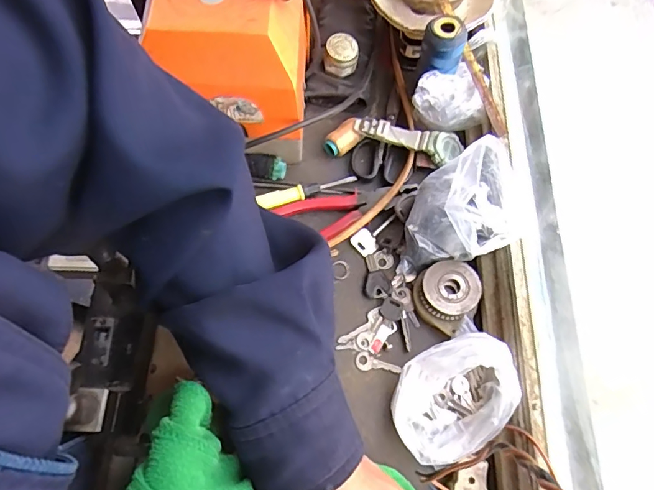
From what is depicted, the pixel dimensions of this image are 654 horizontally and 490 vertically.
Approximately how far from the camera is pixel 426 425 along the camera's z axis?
1.349 feet

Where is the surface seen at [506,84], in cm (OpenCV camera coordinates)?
(18.9, -16.8, 48.6)

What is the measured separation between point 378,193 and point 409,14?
0.685 feet

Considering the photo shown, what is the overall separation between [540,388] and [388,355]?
0.136 metres

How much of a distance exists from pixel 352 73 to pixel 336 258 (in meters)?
0.217

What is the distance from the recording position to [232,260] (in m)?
0.251

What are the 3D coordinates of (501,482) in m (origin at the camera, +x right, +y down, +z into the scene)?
(0.147, 0.200, 0.392)

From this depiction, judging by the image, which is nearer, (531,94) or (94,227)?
(94,227)

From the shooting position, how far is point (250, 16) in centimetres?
39.6

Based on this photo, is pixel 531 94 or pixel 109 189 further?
pixel 531 94

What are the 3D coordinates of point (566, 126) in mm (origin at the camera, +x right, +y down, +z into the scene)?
(270, -133, 522)

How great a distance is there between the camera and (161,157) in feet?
0.699

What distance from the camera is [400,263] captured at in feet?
1.565

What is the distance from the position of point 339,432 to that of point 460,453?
0.185m

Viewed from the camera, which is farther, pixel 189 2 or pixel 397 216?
pixel 397 216

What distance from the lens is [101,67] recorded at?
0.195 meters

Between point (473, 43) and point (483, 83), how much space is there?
1.75 inches

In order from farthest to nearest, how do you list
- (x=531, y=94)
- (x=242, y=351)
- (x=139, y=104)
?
(x=531, y=94), (x=242, y=351), (x=139, y=104)

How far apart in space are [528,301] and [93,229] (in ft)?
1.149

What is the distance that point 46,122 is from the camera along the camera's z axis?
0.181 m

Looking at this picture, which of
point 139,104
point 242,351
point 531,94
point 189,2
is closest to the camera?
point 139,104

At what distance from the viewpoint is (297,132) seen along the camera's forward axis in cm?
46.0

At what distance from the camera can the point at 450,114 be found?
19.31 inches
